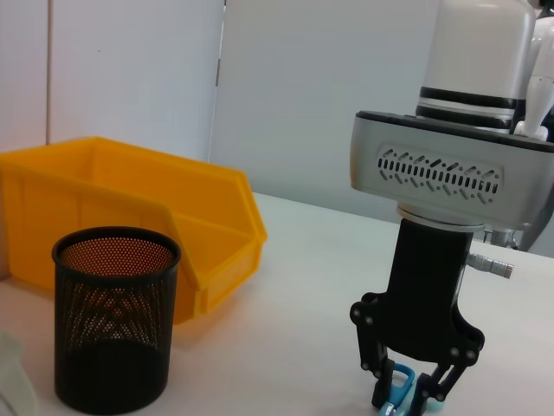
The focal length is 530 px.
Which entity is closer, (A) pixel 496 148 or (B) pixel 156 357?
(A) pixel 496 148

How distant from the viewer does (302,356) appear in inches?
17.62

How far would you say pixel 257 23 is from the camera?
823 mm

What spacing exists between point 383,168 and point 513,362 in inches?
11.49

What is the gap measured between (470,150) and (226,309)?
0.297 metres

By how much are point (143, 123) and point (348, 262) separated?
0.317m

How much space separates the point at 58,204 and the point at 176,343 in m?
0.153

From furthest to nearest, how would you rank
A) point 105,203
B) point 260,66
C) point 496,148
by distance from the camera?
point 260,66, point 105,203, point 496,148

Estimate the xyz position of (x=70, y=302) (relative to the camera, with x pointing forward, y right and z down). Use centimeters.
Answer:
(33.0, -12.4, 5.7)

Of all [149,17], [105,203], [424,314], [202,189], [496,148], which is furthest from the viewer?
[149,17]

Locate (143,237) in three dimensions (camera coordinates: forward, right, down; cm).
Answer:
(39.1, -9.4, 2.0)

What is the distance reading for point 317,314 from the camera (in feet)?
1.703

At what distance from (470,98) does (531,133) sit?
1620mm

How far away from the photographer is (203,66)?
0.811 meters

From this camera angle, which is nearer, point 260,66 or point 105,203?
point 105,203

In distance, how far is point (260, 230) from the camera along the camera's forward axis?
52.8 centimetres

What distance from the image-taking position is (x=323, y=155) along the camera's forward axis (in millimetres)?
868

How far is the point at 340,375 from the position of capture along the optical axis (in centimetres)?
43.0

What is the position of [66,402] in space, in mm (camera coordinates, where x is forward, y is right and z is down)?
(355, -136, 128)

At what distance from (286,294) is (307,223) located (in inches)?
9.09

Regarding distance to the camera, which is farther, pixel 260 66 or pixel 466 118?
pixel 260 66

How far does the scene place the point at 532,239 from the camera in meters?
1.944

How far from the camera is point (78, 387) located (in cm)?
34.6
